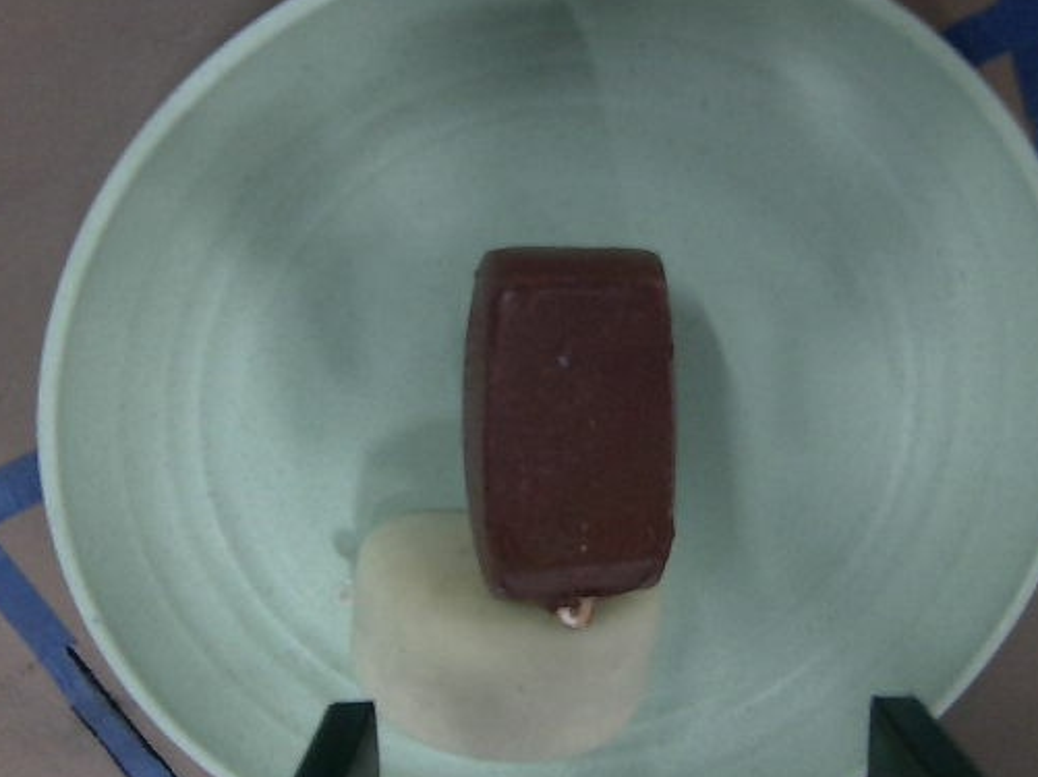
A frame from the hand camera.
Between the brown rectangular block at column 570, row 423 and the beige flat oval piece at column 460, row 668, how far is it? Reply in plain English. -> Approximately 5.6cm.
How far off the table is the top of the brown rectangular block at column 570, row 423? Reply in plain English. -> It reaches 5.1cm.
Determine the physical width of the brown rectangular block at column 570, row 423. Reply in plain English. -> The brown rectangular block at column 570, row 423: about 3.5cm.
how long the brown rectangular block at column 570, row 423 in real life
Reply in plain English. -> Estimated 6.1cm.
